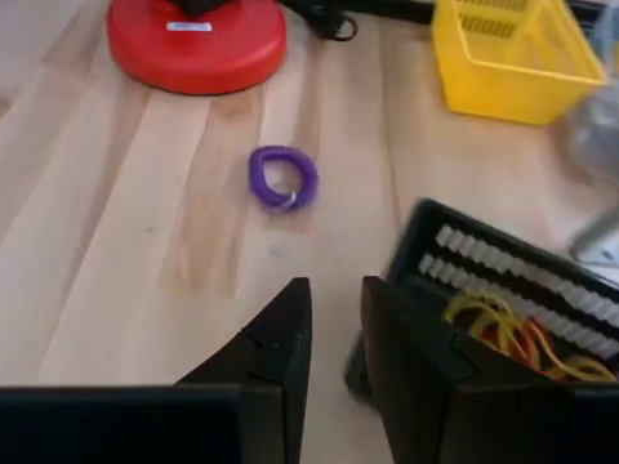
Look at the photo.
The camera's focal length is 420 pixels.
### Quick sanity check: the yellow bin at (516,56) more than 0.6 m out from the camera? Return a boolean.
false

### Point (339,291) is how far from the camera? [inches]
approximately 9.7 in

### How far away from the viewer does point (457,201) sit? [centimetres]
approximately 29.9 cm

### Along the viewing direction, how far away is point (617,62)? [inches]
approximately 13.4 in

